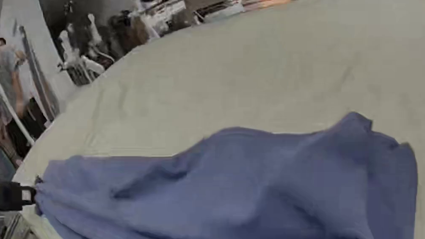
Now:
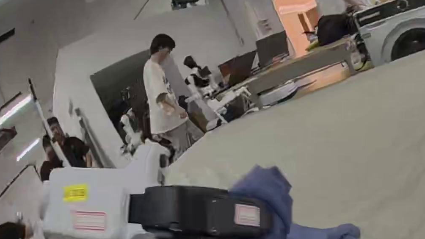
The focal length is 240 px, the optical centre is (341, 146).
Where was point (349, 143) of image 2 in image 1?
[236, 61]
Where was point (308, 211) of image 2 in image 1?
[167, 123]
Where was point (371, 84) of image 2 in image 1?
[298, 12]
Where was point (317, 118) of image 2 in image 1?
[227, 37]
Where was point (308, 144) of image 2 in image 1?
[204, 60]
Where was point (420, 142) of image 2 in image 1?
[298, 65]
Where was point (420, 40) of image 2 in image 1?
out of view
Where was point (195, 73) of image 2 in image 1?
out of view
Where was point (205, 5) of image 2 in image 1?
out of view
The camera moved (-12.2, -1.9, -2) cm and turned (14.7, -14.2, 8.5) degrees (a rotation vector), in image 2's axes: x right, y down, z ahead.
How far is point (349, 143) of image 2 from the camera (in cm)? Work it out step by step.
Match in image 1: (236, 61)
Lens distortion: too large to triangulate
Estimated depth ≈ 50.2 cm
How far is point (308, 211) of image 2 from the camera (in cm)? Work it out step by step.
Match in image 1: (167, 123)
Lens distortion: too large to triangulate
Estimated depth ≈ 36.2 cm
